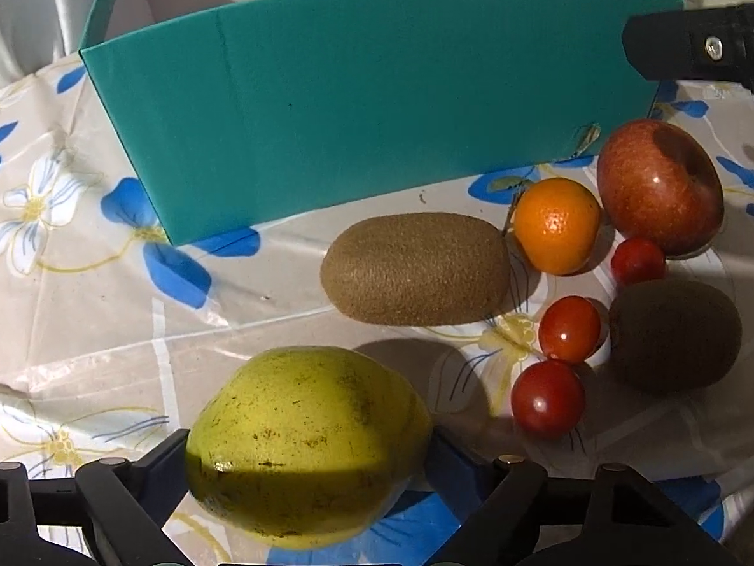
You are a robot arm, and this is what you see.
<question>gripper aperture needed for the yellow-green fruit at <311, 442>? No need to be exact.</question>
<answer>2 inches</answer>
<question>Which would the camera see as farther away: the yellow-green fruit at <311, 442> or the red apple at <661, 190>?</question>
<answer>the red apple</answer>
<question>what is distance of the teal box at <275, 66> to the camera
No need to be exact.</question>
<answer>6 inches</answer>
